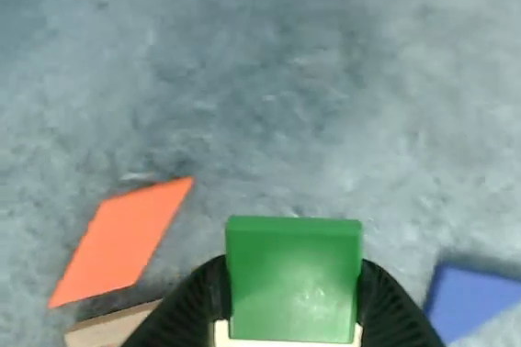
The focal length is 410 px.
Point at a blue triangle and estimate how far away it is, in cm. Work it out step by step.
Position in the image: (472, 296)
Endpoints: (460, 266), (492, 317)
Apparent size = √((492 − 460)² + (317 − 266)²) = 60 px
Actual size ≈ 2.8 cm
Depth = focal length × actual size ÷ apparent size = 410 × 2.8 ÷ 60 = 19.1 cm
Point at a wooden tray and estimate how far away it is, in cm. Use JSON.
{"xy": [90, 346], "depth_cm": 16.7}
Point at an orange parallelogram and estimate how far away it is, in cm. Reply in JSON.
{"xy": [120, 240], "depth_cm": 16.0}
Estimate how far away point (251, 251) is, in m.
0.113
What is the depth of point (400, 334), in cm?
9.2
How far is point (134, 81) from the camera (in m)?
0.159
